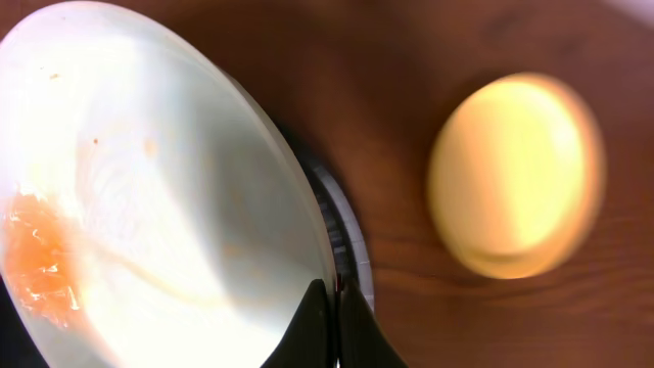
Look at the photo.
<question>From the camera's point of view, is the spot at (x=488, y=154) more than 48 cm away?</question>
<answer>No</answer>
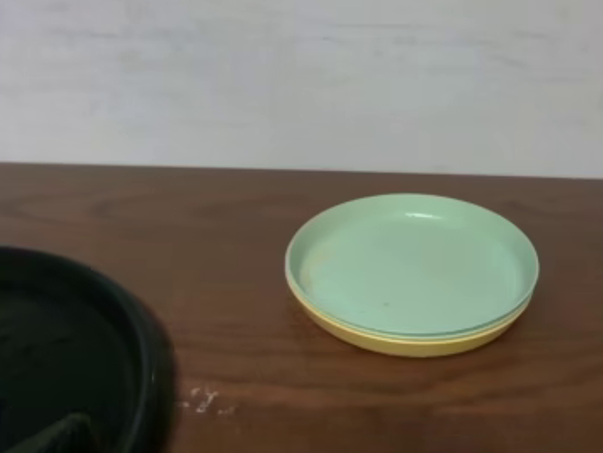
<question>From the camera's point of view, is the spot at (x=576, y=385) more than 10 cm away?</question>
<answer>Yes</answer>
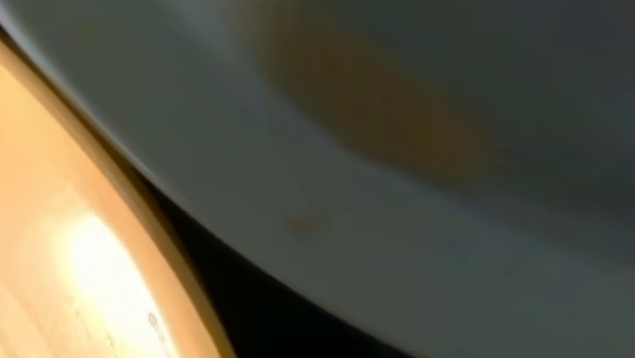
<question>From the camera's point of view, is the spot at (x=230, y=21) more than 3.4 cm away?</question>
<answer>Yes</answer>
